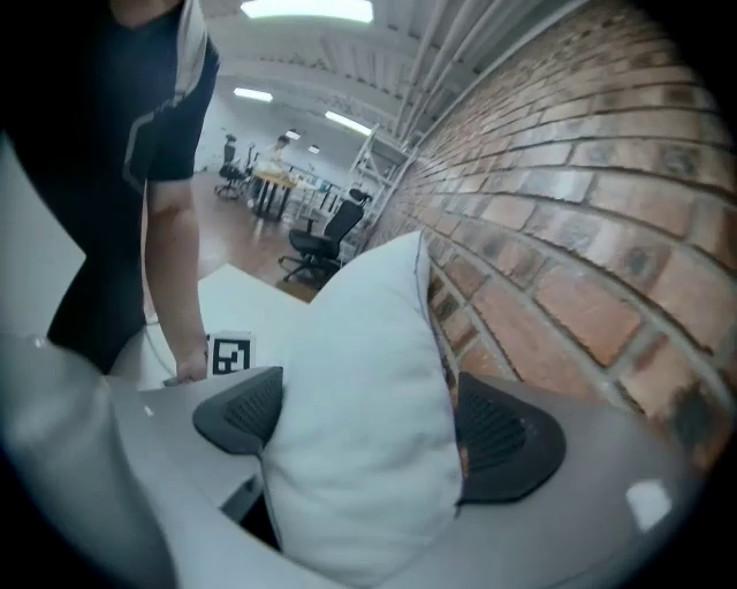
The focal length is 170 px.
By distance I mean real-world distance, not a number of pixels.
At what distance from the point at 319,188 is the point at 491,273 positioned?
180.09 inches

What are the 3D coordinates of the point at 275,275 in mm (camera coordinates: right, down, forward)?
(-1062, -157, 1829)

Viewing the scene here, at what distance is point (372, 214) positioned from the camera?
2.27 m

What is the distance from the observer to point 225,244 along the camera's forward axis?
178.2 cm

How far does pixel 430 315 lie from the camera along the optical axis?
31.3 centimetres

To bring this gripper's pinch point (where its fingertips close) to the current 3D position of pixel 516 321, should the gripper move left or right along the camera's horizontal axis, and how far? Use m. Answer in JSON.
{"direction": "right", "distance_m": 0.165}

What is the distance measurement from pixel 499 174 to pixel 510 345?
0.34 meters

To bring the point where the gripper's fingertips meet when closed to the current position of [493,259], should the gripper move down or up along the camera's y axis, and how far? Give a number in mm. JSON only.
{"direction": "up", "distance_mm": 97}

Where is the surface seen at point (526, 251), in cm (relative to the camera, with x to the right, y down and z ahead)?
(19.3, -4.7, 16.9)

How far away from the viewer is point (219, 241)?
1774 millimetres

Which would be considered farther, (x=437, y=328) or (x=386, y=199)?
(x=386, y=199)

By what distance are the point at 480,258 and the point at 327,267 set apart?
6.752 ft

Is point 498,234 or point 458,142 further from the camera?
point 458,142

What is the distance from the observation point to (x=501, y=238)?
0.22m

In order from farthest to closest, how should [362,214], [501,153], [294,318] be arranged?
[362,214] → [294,318] → [501,153]

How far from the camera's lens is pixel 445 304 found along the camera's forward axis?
28.7 centimetres

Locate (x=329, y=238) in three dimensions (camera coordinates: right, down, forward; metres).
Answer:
(-0.446, -0.569, 1.885)

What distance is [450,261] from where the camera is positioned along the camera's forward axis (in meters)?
0.32

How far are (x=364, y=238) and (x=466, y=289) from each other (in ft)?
7.93

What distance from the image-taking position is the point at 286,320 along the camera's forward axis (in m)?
0.52

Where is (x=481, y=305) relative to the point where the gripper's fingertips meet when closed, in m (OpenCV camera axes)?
(0.158, -0.031, 0.103)

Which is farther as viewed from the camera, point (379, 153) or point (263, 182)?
point (263, 182)

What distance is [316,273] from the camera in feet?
7.18

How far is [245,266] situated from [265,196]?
1.91 m

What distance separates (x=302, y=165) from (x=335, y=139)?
1.02 meters

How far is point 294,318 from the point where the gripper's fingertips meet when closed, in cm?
50.4

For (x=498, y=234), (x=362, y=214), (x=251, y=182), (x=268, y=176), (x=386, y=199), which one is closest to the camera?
(x=498, y=234)
